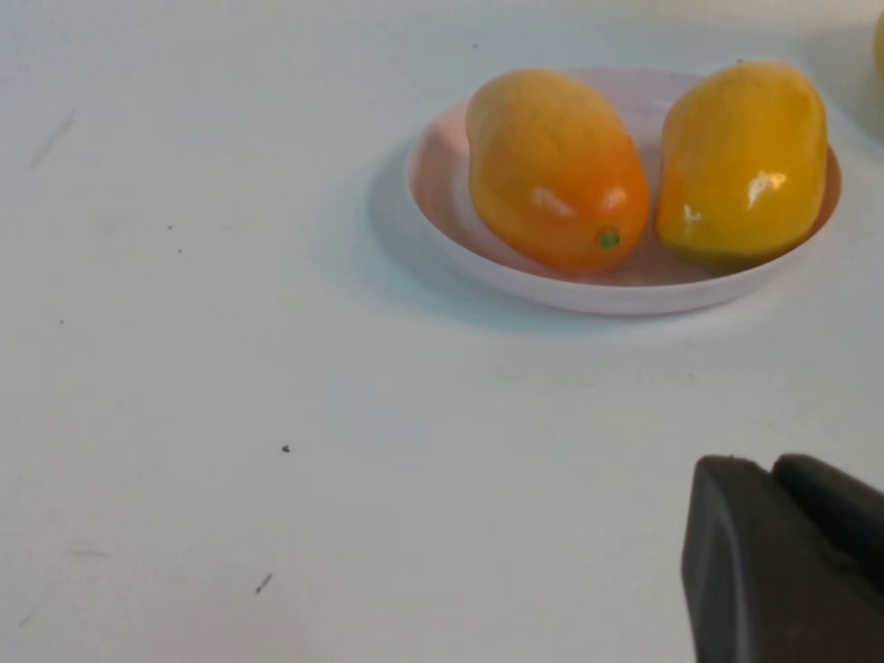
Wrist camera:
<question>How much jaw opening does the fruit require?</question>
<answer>about 6.6 cm</answer>
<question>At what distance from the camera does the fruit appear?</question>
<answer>about 30.1 cm</answer>
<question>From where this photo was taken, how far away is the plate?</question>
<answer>about 38.3 cm</answer>
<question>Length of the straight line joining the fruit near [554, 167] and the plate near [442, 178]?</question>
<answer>about 9.2 cm</answer>
